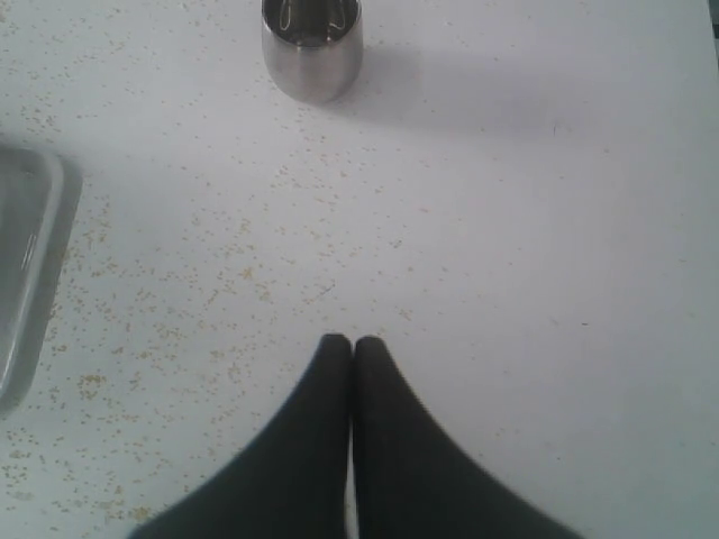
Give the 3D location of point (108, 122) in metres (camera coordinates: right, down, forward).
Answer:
(-0.199, -0.099, 0.444)

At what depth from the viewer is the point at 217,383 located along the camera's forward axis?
0.379m

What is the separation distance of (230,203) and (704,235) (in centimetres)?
36.2

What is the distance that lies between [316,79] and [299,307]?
6.73 inches

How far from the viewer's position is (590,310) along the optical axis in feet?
1.322

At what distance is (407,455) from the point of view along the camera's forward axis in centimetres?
7.7

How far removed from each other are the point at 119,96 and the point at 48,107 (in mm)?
55

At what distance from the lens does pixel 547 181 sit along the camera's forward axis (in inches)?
17.24

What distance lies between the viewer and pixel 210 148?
44.0 centimetres

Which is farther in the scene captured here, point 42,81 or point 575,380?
point 42,81

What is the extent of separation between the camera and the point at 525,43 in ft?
1.586

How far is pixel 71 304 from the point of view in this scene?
0.394 meters

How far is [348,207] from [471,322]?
0.126 m

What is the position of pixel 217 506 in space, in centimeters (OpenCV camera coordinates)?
(-1.6, 3.0, 6.4)

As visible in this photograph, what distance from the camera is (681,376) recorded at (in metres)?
0.389

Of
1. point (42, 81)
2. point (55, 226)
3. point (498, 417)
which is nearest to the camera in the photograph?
point (498, 417)

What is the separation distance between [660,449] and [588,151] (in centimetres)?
22.6

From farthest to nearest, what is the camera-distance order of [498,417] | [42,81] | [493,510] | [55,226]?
[42,81] > [55,226] > [498,417] > [493,510]

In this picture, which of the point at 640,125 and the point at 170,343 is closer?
the point at 170,343

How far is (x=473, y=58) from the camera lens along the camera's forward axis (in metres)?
0.477

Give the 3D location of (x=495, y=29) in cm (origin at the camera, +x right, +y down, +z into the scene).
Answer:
(12.1, -19.0, 48.8)

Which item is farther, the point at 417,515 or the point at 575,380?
the point at 575,380

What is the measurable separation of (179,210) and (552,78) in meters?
0.325
